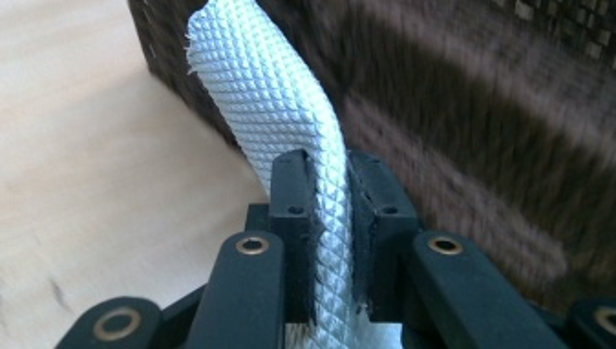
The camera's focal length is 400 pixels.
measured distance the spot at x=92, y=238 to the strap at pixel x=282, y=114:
12.5 cm
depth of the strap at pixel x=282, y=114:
10.4 cm
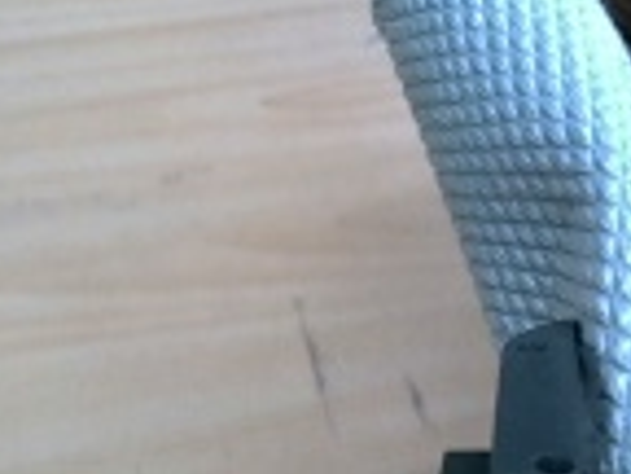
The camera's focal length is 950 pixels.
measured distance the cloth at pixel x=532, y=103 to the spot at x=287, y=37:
21.8 cm
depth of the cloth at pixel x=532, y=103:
12.0 cm
